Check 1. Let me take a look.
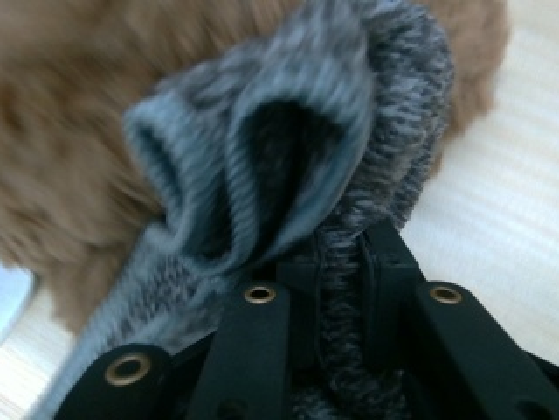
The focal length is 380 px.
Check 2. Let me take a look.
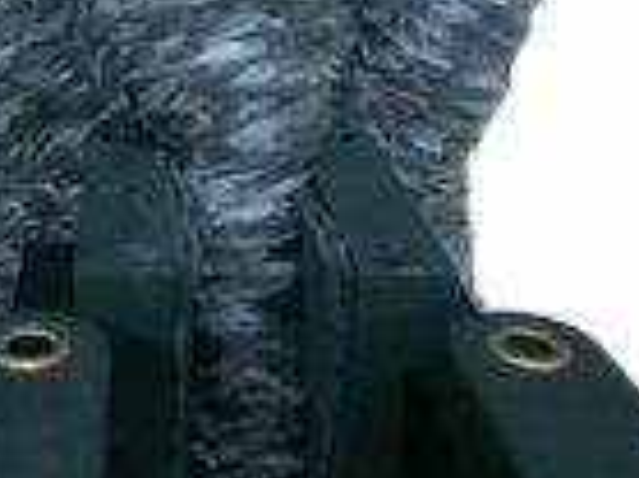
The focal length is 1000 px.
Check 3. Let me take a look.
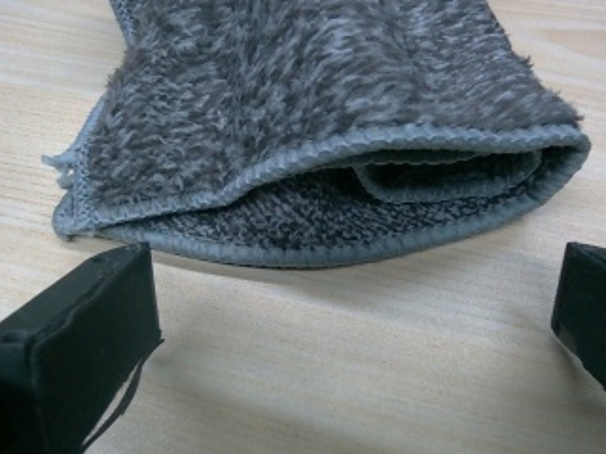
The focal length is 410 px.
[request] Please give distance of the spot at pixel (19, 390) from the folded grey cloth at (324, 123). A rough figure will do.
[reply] About 62 millimeters.
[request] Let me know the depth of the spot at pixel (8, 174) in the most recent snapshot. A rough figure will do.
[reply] About 129 millimeters.
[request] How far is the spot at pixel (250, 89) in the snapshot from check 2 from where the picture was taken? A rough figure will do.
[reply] About 90 millimeters.
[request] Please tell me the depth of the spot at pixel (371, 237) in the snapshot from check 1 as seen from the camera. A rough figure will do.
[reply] About 85 millimeters.
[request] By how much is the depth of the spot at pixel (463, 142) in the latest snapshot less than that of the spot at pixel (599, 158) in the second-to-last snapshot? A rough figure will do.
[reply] 144 millimeters.
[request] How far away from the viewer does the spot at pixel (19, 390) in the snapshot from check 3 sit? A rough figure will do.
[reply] About 53 millimeters.
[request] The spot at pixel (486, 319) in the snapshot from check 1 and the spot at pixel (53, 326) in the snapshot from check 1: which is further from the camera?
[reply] The spot at pixel (53, 326) in the snapshot from check 1.
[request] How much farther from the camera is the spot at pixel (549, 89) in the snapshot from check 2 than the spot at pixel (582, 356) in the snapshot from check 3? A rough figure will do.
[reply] 150 millimeters.
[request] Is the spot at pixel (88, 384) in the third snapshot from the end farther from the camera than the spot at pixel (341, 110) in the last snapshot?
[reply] No.
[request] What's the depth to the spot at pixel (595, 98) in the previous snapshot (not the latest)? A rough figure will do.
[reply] About 226 millimeters.
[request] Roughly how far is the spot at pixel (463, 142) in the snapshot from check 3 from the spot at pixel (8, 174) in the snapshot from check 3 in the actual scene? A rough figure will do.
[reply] About 131 millimeters.
